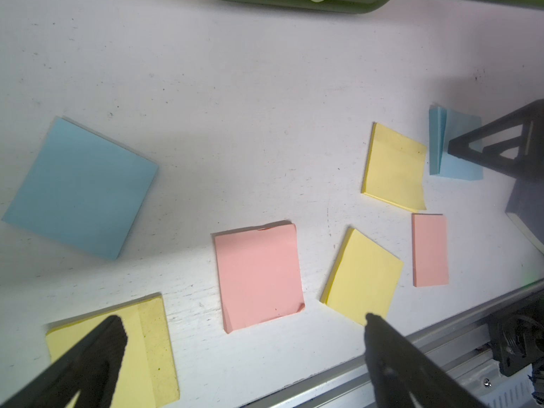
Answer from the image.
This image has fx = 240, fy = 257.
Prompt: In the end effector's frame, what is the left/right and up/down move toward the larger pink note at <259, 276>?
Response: Move the gripper 0.009 meters right and 0.068 meters down.

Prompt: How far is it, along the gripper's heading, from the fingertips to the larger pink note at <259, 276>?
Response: Around 0.094 meters forward.

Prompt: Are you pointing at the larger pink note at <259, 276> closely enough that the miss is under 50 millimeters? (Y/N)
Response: N

